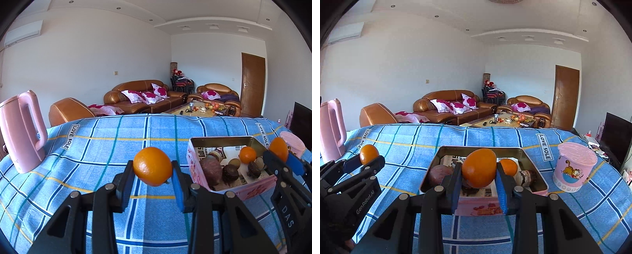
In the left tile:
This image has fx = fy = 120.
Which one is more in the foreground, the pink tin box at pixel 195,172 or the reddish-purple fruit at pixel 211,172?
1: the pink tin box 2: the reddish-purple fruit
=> 2
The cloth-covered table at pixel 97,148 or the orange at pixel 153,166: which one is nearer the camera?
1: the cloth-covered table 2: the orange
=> 2
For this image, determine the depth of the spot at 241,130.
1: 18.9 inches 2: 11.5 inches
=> 2
